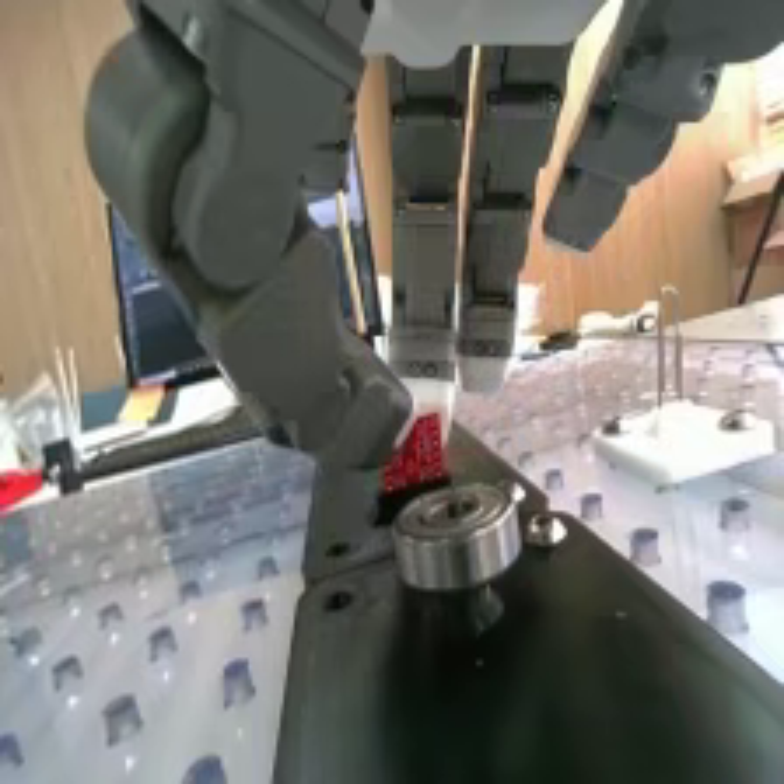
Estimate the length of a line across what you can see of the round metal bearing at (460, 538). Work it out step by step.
Actual size ≈ 2.2 cm
Edges: (395, 549), (516, 529)
Apparent size = sqrt((516 - 395)^2 + (549 - 529)^2) = 123 px
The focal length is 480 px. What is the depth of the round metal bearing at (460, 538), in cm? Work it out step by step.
Depth = focal length * actual size / apparent size = 480 * 2.2 / 123 = 8.6 cm
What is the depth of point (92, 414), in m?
2.418
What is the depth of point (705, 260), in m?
2.717
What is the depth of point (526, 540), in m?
0.112
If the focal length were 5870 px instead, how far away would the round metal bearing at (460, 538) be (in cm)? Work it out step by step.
Depth = focal length * actual size / apparent size = 5870 * 2.2 / 123 = 105.0 cm
